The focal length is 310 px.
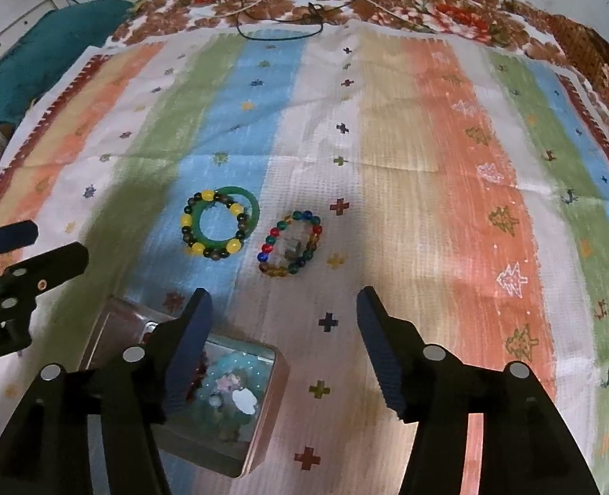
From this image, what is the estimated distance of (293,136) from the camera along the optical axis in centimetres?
35.0

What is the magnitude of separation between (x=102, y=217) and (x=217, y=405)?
25.9 centimetres

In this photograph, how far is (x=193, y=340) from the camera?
96mm

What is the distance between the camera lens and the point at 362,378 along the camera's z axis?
8.78 inches

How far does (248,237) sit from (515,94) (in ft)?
1.714

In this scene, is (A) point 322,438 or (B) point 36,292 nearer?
(B) point 36,292

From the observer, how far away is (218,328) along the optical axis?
0.827 feet

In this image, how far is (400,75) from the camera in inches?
16.46

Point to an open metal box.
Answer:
(271, 423)

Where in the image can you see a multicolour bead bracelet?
(290, 245)

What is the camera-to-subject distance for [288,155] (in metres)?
0.337

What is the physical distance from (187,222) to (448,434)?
0.992 feet

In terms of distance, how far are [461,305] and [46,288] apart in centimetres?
30.1

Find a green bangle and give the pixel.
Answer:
(219,223)

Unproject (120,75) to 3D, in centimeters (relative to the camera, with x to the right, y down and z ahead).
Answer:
(-39.7, -36.5, 49.0)

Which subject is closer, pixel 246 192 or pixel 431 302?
pixel 431 302

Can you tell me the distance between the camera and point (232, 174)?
0.333 metres

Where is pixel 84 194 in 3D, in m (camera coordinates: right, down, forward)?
(-0.300, -0.066, 0.332)

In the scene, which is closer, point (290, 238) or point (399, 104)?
point (290, 238)

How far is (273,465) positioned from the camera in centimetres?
19.0
